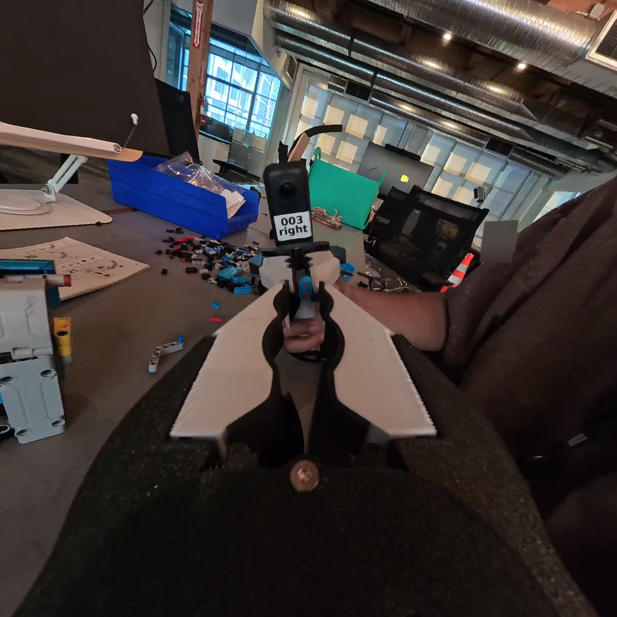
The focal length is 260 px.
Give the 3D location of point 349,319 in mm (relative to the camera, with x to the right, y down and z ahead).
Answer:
(16, 5, 102)

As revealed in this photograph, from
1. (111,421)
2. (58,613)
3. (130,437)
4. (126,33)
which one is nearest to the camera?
(58,613)

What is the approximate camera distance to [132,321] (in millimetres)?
301

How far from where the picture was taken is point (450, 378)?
431 millimetres

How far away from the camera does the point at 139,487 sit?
0.174 feet

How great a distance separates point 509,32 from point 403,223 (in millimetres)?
2855

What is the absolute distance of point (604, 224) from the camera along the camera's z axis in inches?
10.81

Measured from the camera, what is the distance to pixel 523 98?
3.940 meters

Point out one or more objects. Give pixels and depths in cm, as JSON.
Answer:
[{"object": "blue bin", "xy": [180, 197], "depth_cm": 56.9}, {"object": "bent grey beam", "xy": [175, 348], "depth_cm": 28.0}, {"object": "booklet", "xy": [83, 263], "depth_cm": 35.7}, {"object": "grey table", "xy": [117, 334], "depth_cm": 27.7}]

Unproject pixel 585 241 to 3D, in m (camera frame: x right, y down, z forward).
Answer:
(0.303, -0.073, 0.283)

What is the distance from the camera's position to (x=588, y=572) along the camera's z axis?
0.631 ft

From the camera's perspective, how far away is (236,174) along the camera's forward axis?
185.5 cm

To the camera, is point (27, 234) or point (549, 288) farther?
point (27, 234)

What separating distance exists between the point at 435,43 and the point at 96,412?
5764 mm

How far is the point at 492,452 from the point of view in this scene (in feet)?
0.196

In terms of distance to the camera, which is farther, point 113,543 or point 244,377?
point 244,377

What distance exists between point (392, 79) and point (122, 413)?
249.75 inches

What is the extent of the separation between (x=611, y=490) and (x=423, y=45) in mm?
5741
